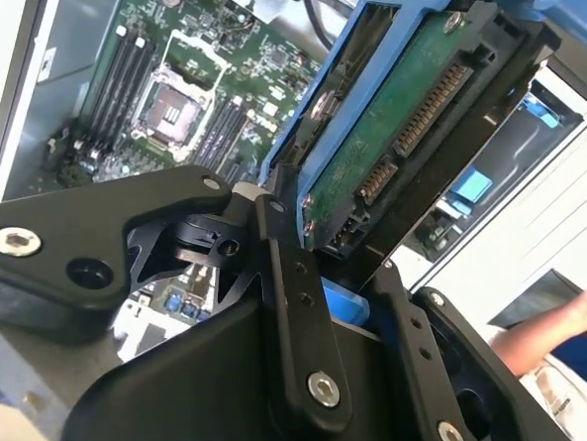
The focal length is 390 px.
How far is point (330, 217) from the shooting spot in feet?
0.381

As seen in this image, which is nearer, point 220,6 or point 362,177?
point 362,177

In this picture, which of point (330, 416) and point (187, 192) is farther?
point (187, 192)

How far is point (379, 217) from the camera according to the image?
4.23 inches

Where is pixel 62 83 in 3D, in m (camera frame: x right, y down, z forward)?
(-0.226, -0.134, 0.382)

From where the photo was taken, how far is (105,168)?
510 millimetres

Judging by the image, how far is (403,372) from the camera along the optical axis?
0.082 meters

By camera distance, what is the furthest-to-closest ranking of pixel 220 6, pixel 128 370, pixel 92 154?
pixel 92 154
pixel 220 6
pixel 128 370

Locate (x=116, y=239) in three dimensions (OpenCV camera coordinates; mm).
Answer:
(-34, 4, 76)

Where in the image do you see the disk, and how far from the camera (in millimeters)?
[401,126], 100 millimeters

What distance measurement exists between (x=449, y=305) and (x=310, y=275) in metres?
0.053

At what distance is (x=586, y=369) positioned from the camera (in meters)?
0.960

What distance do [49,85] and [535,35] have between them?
1.293ft

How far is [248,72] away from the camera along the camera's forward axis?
0.446 meters

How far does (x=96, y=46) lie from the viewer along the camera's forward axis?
41.9cm

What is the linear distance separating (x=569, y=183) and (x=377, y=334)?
587 mm

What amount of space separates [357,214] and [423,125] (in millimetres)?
29

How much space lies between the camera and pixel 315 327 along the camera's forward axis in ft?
0.257
